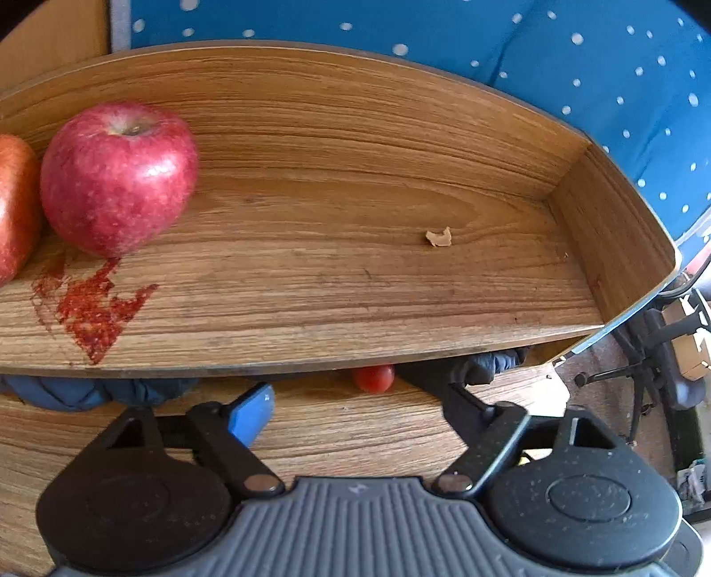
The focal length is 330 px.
The distance between the lens and the spot at (294, 466) is 15 cm.
Of the spot at (609, 239) and the spot at (150, 551), the one nearer the lens is the spot at (150, 551).
When the spot at (578, 195) and the spot at (342, 207) are compared by distance to the camera, the closer is the spot at (342, 207).
The spot at (377, 468) and the spot at (294, 466) sit about 4 cm from each other.
In the real scene, the spot at (578, 195) and the spot at (150, 551) are separated by 27 cm, point to point.
Seen from the camera, the spot at (377, 468) lies at a depth of 16 cm.
The distance from the camera to the spot at (527, 47) comes out to 12 cm.
